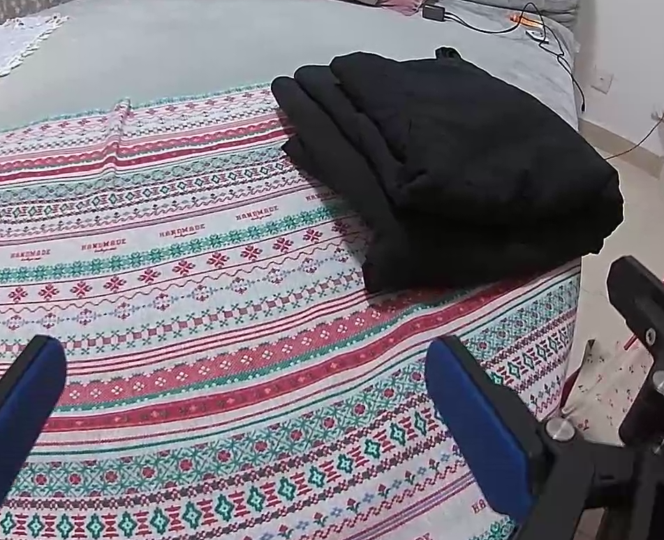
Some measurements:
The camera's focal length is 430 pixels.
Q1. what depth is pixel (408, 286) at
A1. 32.1 cm

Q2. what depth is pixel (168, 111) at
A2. 49.3 cm

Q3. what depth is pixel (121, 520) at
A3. 18.1 cm

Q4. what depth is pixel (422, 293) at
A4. 32.8 cm

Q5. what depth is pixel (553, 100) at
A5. 71.7 cm

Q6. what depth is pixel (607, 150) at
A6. 153.5 cm

